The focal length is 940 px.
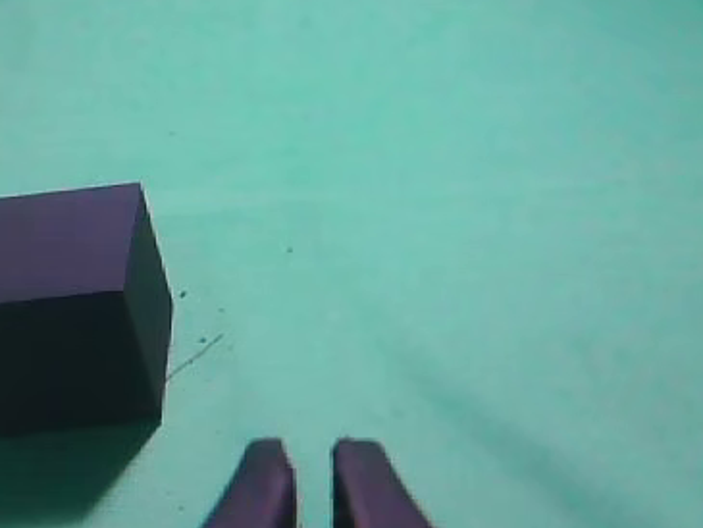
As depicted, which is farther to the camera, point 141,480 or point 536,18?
point 536,18

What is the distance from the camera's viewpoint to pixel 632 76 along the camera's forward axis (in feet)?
1.465

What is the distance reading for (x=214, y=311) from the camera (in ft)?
1.124

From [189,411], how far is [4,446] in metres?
0.059

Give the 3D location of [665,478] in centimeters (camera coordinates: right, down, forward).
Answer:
(8.8, 6.0, 27.4)

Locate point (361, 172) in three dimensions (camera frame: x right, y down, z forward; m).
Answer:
(0.004, -0.039, 0.403)

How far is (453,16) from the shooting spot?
1.671 feet

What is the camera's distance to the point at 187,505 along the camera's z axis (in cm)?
27.8

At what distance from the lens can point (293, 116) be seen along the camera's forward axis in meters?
0.443

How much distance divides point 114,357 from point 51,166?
6.77 inches

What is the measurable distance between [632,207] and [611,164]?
0.099 feet

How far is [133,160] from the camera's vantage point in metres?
0.423

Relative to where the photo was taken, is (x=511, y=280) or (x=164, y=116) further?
(x=164, y=116)

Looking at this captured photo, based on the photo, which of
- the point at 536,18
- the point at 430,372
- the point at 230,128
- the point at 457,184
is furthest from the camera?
the point at 536,18

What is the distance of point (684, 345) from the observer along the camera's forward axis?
31.2 centimetres

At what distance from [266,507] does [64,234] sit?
213 mm

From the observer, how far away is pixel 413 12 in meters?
0.517

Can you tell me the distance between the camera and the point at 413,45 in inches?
19.21

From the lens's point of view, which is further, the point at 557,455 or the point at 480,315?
the point at 480,315

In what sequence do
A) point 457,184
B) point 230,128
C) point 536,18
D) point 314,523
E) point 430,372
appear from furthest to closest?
point 536,18, point 230,128, point 457,184, point 430,372, point 314,523

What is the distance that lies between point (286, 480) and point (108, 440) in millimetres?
209

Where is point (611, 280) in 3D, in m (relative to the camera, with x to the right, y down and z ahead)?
(0.092, 0.006, 0.339)

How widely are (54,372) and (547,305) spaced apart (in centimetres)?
16.6
